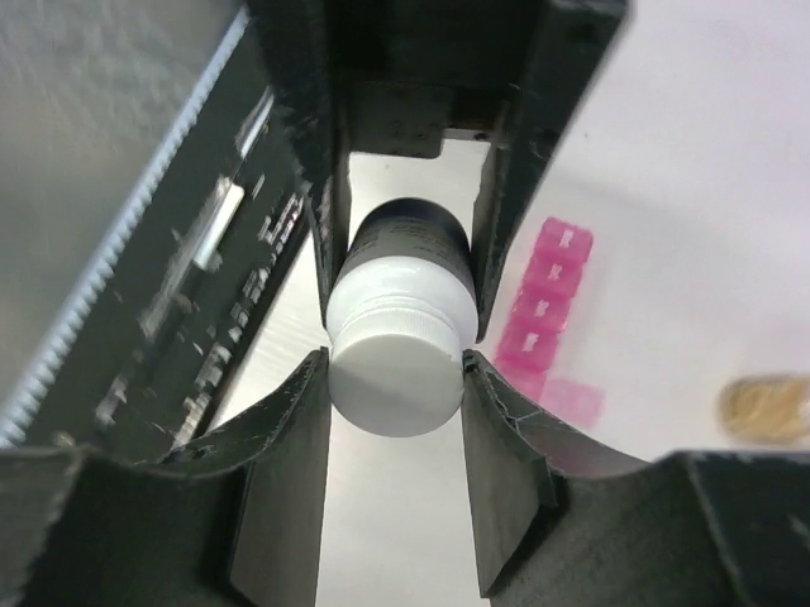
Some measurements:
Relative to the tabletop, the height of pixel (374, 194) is 0 millimeters.
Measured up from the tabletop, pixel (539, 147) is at 233 millimeters.
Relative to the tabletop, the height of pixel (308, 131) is 232 millimeters.
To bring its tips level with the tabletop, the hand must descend 219 millimeters.
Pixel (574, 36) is 263 millimeters above the tabletop.
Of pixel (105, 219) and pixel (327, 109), pixel (105, 219) is lower.
